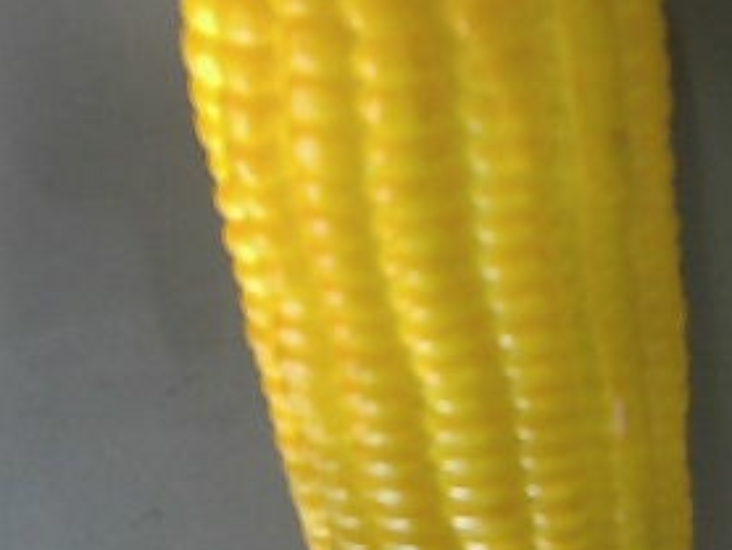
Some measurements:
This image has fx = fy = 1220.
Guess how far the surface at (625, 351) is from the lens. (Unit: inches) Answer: 5.2 in
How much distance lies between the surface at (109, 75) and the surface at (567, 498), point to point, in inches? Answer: 3.0 in
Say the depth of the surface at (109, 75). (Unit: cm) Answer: 15.7 cm
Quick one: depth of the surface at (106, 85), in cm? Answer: 15.7 cm
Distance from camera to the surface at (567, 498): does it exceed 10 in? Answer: Nope
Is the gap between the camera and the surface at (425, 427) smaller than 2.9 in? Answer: Nope
